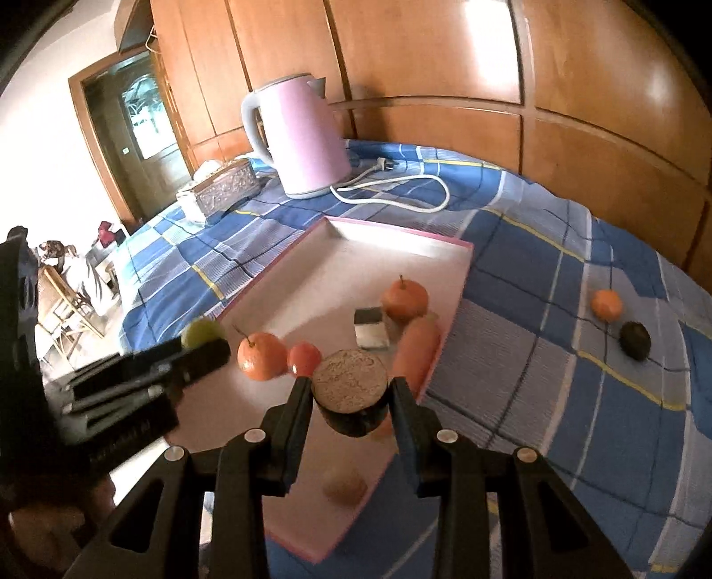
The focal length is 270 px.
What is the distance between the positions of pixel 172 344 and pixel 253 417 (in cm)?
8.3

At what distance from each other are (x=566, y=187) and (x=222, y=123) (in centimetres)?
112.4

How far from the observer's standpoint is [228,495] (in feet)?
0.165

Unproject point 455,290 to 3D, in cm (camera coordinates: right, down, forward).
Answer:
(10.0, -1.9, 24.6)

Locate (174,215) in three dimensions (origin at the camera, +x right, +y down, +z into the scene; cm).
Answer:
(-53.8, -29.4, 68.0)

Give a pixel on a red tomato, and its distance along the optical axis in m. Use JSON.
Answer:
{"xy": [305, 359], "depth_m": 0.194}

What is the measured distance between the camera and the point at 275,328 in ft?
0.827

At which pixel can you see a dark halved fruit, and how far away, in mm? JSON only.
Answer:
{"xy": [349, 377], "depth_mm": 114}

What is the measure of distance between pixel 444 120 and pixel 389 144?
130 millimetres

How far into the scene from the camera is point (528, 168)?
35.6 cm

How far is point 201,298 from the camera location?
1.033ft

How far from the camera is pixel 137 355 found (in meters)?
0.137

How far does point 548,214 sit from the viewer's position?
284 millimetres

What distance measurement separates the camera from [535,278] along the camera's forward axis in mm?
248

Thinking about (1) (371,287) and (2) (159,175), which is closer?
(1) (371,287)

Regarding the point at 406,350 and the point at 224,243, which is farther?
the point at 224,243

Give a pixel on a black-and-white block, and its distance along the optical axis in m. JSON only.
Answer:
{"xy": [370, 328], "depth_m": 0.202}

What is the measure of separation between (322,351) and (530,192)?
40.2 cm

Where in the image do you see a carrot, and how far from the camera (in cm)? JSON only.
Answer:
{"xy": [416, 352], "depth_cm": 18.2}

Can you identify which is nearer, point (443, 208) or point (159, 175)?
point (443, 208)

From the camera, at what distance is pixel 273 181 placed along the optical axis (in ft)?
2.022
